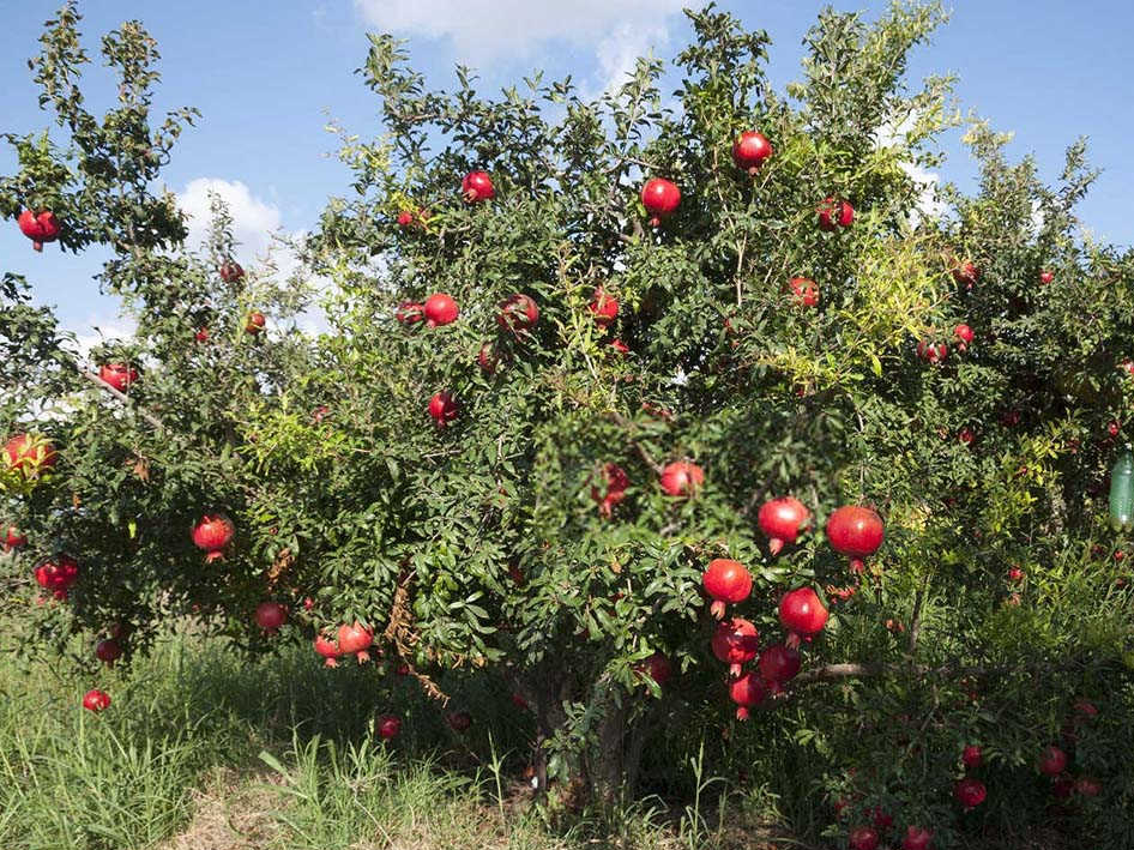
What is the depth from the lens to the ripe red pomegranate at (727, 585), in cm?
241.0
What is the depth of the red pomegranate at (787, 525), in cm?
227.7
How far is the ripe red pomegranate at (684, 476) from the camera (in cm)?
240.1
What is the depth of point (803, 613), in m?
2.506
